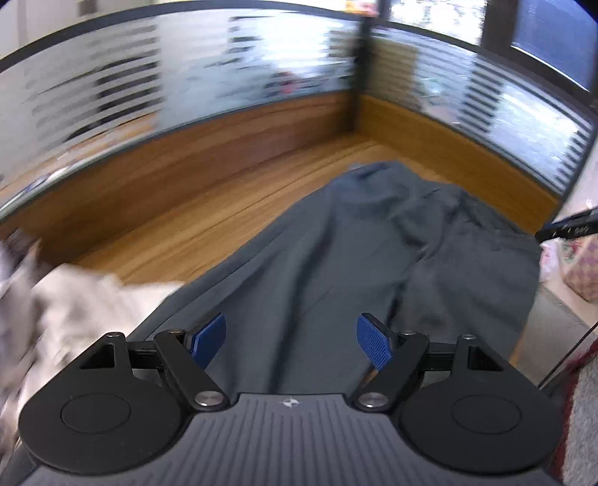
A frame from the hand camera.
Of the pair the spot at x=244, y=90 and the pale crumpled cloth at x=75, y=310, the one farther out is the spot at x=244, y=90.
